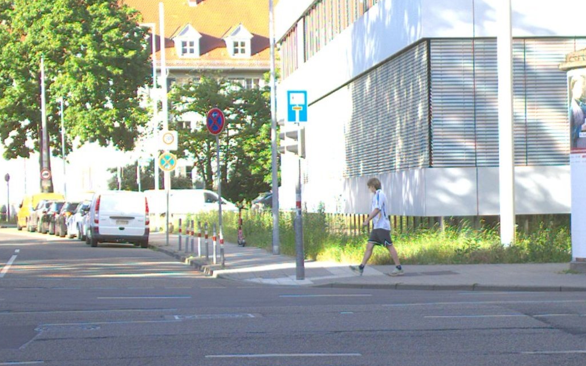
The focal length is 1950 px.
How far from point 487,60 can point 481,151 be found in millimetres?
2182

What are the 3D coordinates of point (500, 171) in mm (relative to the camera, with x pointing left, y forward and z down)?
(-4989, 46926, -271)

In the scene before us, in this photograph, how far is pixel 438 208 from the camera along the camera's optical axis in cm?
4808

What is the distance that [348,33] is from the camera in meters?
71.8

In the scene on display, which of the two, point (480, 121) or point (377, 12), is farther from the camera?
point (377, 12)

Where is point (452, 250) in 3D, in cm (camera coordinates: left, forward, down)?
(-335, 4097, 141)

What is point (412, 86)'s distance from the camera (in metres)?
53.2

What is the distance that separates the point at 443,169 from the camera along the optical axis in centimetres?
4681

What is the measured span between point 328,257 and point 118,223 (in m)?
19.1

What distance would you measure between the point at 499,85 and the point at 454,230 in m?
7.20

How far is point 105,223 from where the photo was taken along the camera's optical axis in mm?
66737

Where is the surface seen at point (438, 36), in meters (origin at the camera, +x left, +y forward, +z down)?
(-3.49, 46.86, -3.50)

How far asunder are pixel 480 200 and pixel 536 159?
5.63 feet

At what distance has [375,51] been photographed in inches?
2379

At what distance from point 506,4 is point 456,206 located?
4.99 meters

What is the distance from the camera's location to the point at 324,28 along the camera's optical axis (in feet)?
261

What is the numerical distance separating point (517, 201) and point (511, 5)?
4689mm

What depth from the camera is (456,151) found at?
47.0m

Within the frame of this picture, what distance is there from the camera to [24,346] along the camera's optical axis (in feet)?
67.7

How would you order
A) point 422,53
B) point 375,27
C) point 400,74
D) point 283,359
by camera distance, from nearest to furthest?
point 283,359 < point 422,53 < point 400,74 < point 375,27

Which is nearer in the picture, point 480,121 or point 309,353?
point 309,353

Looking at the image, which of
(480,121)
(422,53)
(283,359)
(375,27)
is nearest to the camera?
(283,359)

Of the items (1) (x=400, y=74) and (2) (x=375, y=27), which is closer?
(1) (x=400, y=74)
